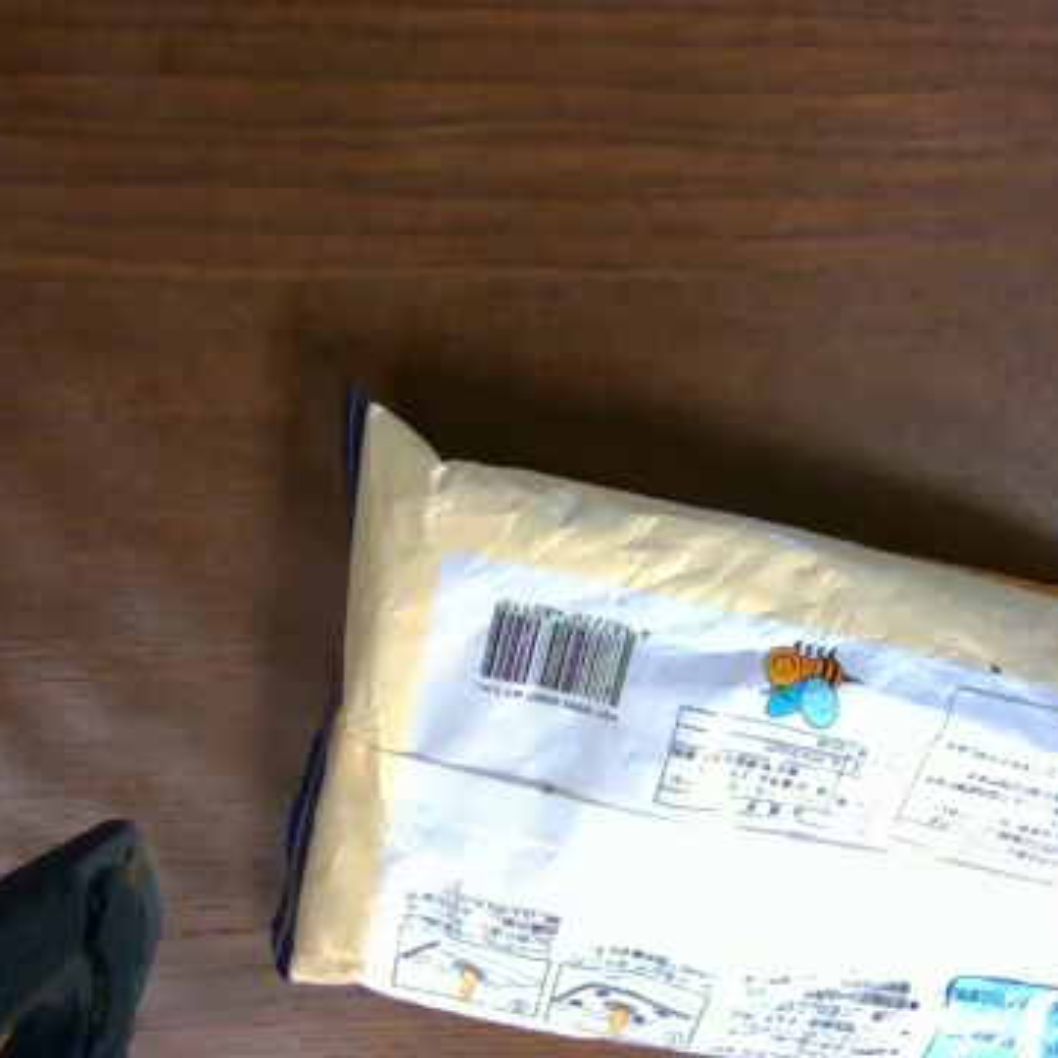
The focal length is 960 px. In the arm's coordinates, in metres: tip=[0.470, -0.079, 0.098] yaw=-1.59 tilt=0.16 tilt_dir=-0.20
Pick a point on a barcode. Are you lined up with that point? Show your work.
Barcode: at (559, 650)
Going straight down, the gripper lands at: (616, 608)
Offset right in the image ~ -0.010 m
Offset up in the image ~ -0.007 m
Image right, in the arm's axes = (cos(yaw), sin(yaw)) = (cos(-1.59), sin(-1.59)) = (-0.019, -1.000)
Image up, in the arm's axes = (-sin(yaw), cos(yaw)) = (1.000, -0.019)
Move = offset right * image right + offset up * image up = -0.010 * (-0.019, -1.000) + (-0.007) * (1.000, -0.019) = (-0.007, 0.010) m
Target = tip + move = (0.470, -0.079) + (-0.007, 0.010) = (0.463, -0.069) m
Length of the move = sqrt((-0.007)**2 + 0.010**2) = 0.012 m
Lined up (within 0.02 m)? 0.012 < 0.02, so yes
